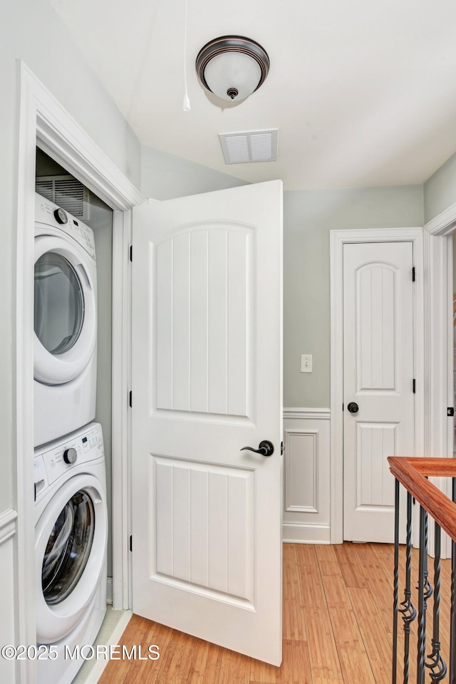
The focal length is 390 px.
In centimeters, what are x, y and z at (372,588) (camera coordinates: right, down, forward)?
(79, 135, 212)

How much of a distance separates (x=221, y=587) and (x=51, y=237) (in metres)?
1.61

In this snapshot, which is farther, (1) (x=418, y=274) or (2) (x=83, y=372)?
(1) (x=418, y=274)

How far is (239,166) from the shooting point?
2.24 m

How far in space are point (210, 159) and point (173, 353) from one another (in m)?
1.15

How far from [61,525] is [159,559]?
1.75 feet

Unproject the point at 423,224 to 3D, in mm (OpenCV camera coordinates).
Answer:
(1292, -779, 2547)

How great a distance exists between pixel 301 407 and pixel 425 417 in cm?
80

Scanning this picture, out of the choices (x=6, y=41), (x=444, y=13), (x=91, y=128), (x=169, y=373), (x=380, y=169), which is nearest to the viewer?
(x=6, y=41)

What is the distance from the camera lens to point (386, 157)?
2182 mm

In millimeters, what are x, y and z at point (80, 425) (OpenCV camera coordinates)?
(-654, 367, 1706)

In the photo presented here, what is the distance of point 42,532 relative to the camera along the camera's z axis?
1.28 meters

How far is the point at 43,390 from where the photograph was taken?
4.63 ft

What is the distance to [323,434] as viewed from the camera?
2.61 m

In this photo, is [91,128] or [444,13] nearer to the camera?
[444,13]

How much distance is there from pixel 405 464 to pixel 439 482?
1.56 meters

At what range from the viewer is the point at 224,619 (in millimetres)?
1669

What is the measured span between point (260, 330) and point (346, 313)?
3.95 feet

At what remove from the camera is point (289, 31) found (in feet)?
4.20

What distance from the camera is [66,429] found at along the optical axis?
5.23 ft

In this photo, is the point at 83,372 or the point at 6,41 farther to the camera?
the point at 83,372

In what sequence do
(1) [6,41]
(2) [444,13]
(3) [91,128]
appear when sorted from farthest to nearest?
1. (3) [91,128]
2. (2) [444,13]
3. (1) [6,41]

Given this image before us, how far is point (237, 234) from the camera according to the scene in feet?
5.45
